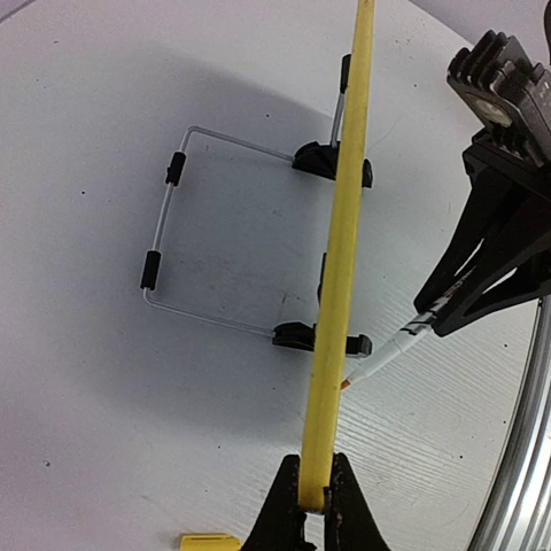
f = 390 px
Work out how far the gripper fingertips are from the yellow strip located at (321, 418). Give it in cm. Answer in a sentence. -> Measured from the fingertips, the yellow strip located at (321, 418) is 3.8 cm away.
